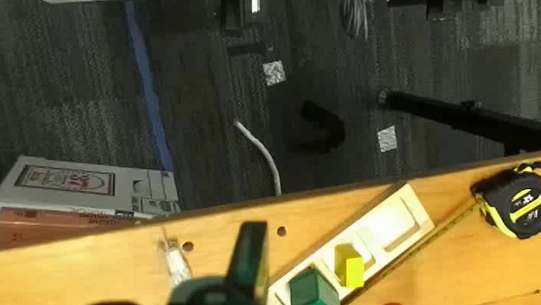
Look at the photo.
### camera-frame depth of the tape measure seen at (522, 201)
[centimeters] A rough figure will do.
49 cm.

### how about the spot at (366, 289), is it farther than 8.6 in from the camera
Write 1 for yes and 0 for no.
1

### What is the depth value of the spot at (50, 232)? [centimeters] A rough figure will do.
104 cm.

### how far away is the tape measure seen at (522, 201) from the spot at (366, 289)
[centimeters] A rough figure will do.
16 cm.

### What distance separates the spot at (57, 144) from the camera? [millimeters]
1305 mm.

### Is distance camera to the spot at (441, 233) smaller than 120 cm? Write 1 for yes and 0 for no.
1

